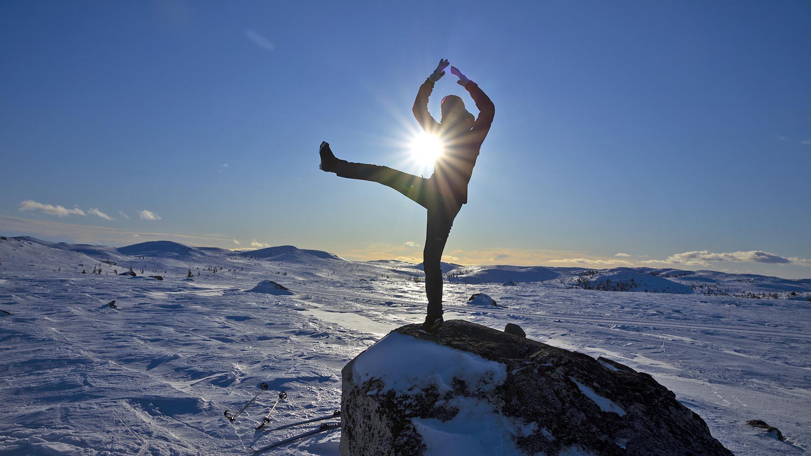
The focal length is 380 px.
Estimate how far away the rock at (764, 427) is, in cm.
326.8
